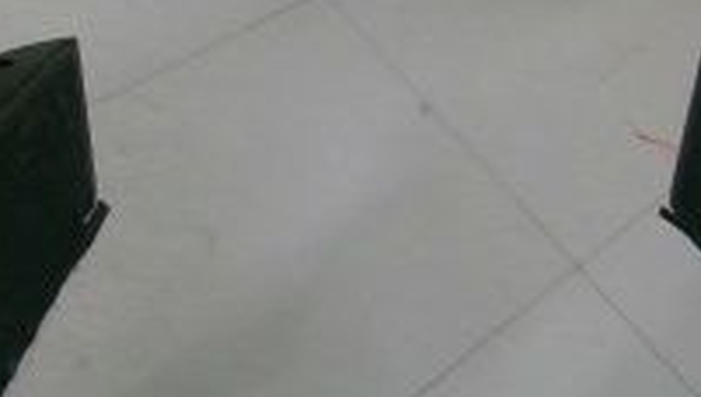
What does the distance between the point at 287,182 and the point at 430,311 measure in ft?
0.14

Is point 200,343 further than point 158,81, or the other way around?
point 158,81

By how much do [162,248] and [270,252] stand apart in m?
0.02

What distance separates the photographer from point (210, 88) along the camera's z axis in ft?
0.58

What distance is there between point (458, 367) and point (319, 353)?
0.03 metres

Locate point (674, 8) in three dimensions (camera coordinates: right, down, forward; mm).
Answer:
(89, -53, 207)

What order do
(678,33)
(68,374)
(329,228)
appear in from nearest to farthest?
(68,374) → (329,228) → (678,33)

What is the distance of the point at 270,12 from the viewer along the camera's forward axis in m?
0.19

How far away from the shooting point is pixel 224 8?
188 millimetres

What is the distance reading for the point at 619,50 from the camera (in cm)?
19.8

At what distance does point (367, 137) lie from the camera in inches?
6.91

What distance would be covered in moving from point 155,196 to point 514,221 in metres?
0.08

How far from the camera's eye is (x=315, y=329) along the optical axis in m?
0.15

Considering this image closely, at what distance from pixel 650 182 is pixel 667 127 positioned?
0.060ft

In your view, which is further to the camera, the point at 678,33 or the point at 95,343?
the point at 678,33

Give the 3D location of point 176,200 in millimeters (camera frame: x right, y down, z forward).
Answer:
(-37, 0, 162)

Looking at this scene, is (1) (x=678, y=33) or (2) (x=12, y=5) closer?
(2) (x=12, y=5)

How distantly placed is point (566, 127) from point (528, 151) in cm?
1.3

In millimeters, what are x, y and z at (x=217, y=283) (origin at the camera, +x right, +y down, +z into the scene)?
(-27, 17, 154)

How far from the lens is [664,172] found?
0.596ft

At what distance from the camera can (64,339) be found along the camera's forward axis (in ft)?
0.47

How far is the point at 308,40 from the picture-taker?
0.19 meters

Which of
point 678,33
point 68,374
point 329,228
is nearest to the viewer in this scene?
point 68,374
